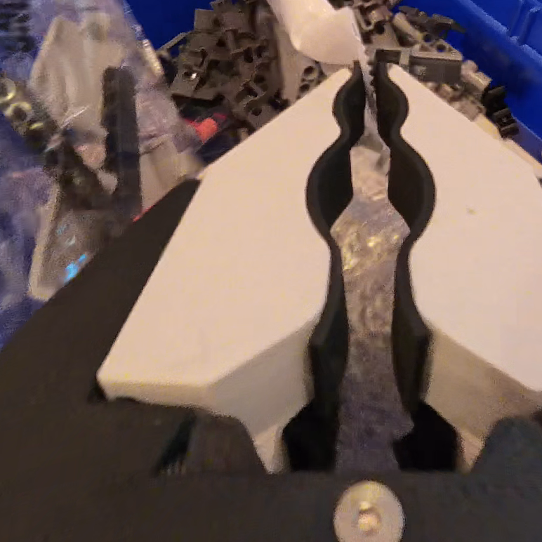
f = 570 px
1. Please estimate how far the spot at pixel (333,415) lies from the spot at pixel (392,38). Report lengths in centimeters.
16.3cm.
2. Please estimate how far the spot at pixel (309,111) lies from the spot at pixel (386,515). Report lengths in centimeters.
7.4cm.
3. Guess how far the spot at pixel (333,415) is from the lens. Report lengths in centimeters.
20.7cm.
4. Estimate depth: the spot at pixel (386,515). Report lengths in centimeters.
5.7cm.
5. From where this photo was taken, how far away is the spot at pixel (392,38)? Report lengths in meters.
0.245m.
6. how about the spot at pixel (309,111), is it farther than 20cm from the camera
No.
